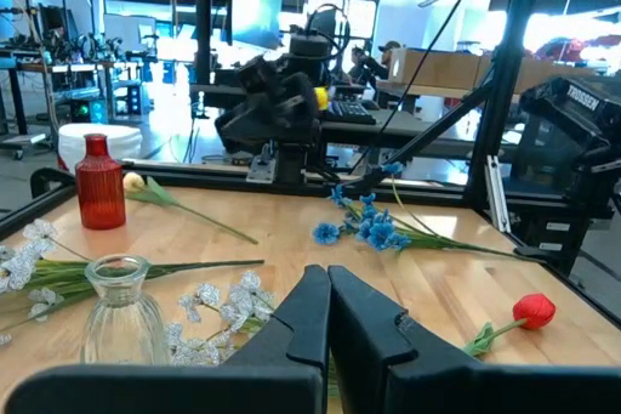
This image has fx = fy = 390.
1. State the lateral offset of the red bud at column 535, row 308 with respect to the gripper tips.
Roughly 23.6 cm to the right for the red bud at column 535, row 308.
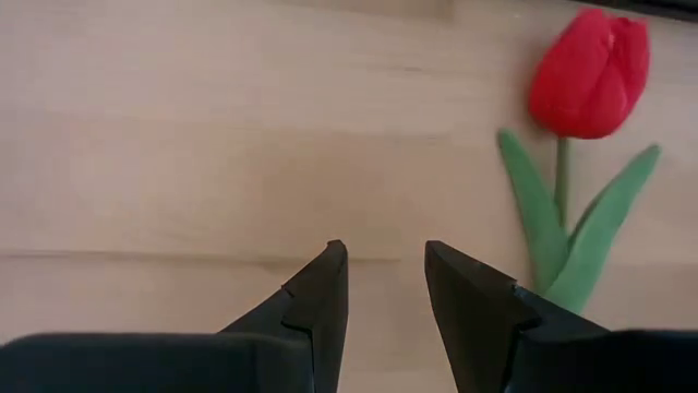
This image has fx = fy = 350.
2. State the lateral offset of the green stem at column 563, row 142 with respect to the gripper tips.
Roughly 7.3 cm to the right for the green stem at column 563, row 142.
